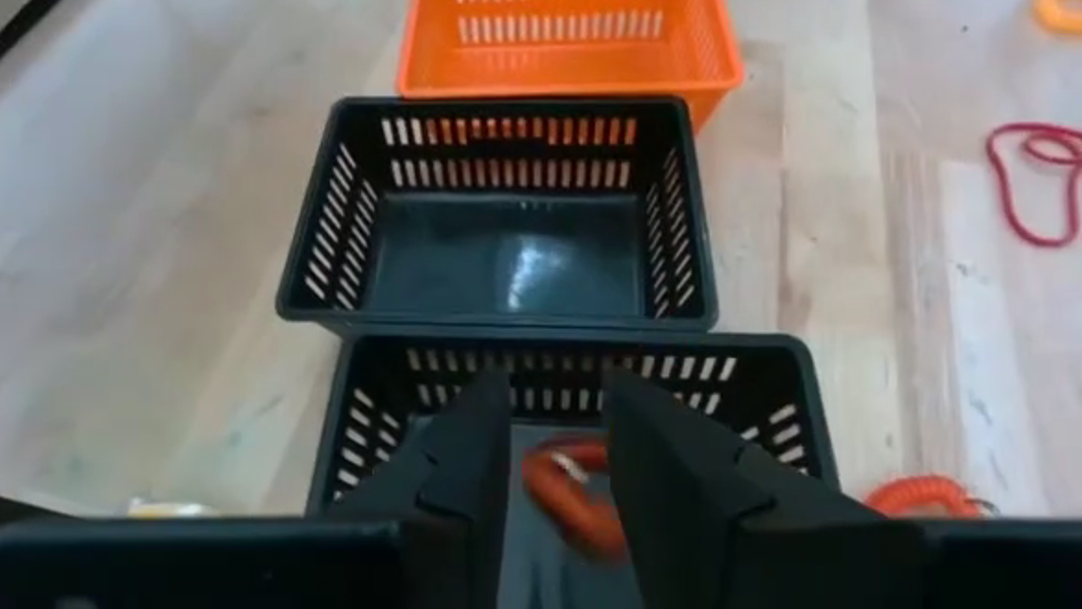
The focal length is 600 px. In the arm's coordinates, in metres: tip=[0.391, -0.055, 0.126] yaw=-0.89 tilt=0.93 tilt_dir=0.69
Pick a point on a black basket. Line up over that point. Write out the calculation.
Black basket: at (568, 429)
Going straight down, the gripper lands at: (534, 530)
Gap right in the picture: about 0.015 m
Gap up in the picture: about 0.038 m
Picture right, in the arm's axes = (cos(yaw), sin(yaw)) = (cos(-0.89), sin(-0.89)) = (0.629, -0.777)
Picture up, in the arm's axes = (-sin(yaw), cos(yaw)) = (0.777, 0.629)
Move = gap right * picture right + gap up * picture up = 0.015 * (0.629, -0.777) + 0.038 * (0.777, 0.629) = (0.039, 0.012) m
Goal = tip + move = (0.391, -0.055) + (0.039, 0.012) = (0.430, -0.043) m
Length of the move = sqrt(0.039^2 + 0.012^2) = 0.041 m
Already lined up (within 0.02 m)? 0.041 >= 0.02, so no
